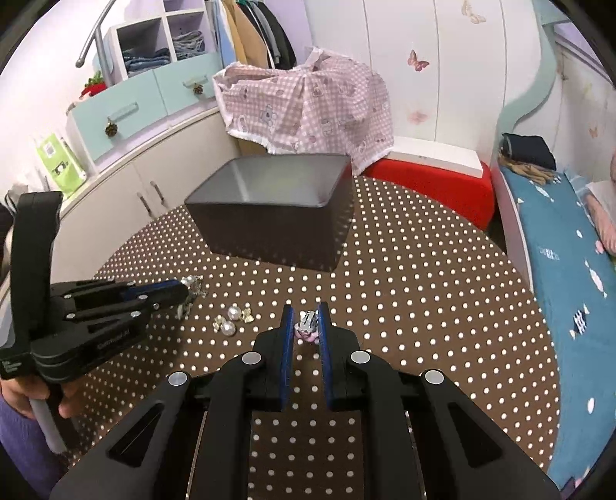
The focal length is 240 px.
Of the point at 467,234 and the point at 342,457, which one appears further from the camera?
the point at 467,234

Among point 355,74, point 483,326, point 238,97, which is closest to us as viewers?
point 483,326

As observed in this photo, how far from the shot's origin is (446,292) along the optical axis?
16.8cm

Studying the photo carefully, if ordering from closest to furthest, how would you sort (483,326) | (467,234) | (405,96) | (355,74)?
1. (483,326)
2. (467,234)
3. (355,74)
4. (405,96)

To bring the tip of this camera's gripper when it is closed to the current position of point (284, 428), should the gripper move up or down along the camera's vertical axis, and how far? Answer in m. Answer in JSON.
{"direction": "down", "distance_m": 0.073}

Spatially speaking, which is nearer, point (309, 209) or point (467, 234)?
point (309, 209)

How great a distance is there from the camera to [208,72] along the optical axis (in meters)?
0.80

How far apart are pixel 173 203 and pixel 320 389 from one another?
0.93 metres

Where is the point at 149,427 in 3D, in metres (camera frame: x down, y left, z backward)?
(0.051, 0.046, -0.046)

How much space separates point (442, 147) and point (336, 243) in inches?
52.17

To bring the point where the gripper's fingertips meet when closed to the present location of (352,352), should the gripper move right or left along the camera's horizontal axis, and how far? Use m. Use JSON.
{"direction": "right", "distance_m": 0.018}

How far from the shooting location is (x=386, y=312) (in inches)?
6.63

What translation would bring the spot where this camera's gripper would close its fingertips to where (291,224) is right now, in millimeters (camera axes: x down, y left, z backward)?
(-60, 10, -51)

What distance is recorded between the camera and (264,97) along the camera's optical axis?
2.427 feet

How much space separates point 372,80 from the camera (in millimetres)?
927

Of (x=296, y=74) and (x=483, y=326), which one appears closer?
(x=483, y=326)

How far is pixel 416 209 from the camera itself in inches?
9.70

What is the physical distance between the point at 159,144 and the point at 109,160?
0.21m

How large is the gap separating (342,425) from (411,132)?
1.54 metres

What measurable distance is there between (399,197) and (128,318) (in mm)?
295

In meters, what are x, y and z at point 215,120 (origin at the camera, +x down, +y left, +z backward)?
(-0.592, 0.387, -0.869)

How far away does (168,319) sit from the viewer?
0.20m

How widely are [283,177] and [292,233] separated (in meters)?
0.06

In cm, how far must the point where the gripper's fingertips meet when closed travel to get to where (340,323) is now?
5.1

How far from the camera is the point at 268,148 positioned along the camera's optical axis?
835mm

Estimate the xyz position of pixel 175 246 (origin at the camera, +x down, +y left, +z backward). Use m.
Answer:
(-0.012, 0.164, -0.275)

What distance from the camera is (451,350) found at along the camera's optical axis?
5.31 inches
